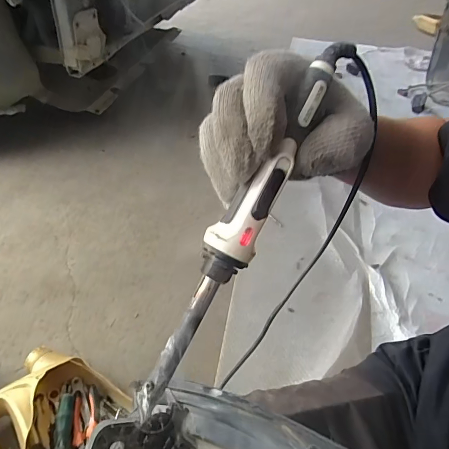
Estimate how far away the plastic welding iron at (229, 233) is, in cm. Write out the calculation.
Edge pixels: (348, 49), (133, 402)
True size parallel to the image plane ≈ 23.4 cm
Size in pixels = √((348 - 133)² + (402 - 49)²) = 413 px
Focal length ≈ 380 px
Distance = focal length · true size / size in pixels = 380 · 23.4 / 413 = 21.5 cm
